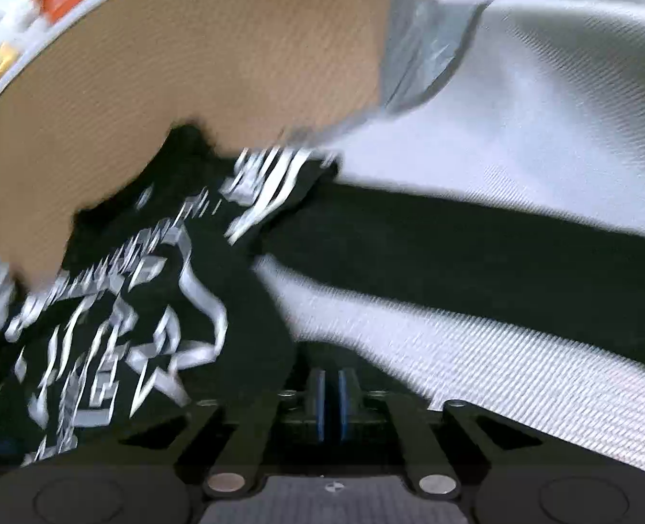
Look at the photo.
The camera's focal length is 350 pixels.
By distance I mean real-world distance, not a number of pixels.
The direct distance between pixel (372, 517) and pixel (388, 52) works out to 0.504 m.
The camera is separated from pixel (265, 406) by 0.082 m.
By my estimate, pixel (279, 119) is 0.474 m from the camera.
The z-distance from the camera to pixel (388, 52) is 0.418 m.
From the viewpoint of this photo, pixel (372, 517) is 0.042 m away.
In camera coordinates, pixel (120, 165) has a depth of 0.511 m.
